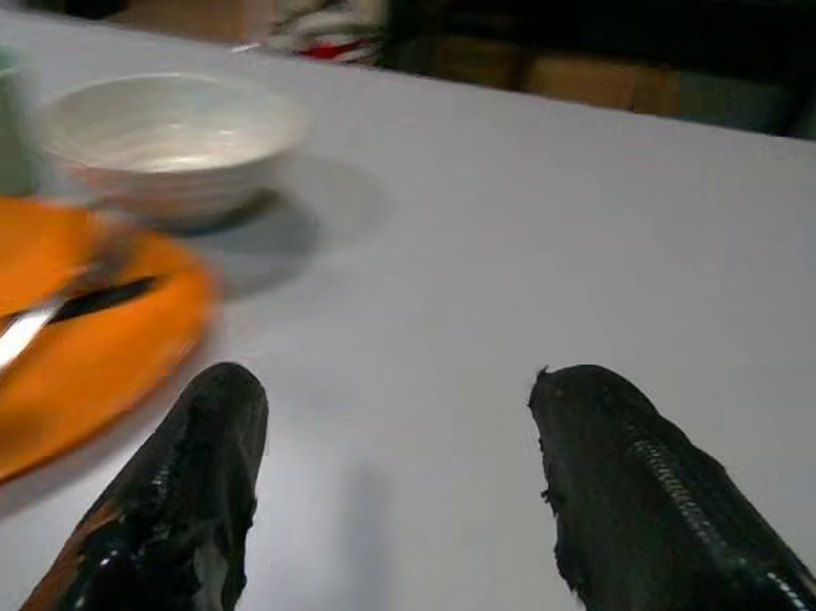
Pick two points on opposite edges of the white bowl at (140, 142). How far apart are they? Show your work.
Real span ≈ 15.0 cm
Edges: (44, 127), (279, 165)
Apparent span = √((279 - 44)² + (165 - 127)²) = 238 px
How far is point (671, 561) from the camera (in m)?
0.062
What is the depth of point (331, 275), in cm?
34.1
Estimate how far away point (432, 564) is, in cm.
21.0
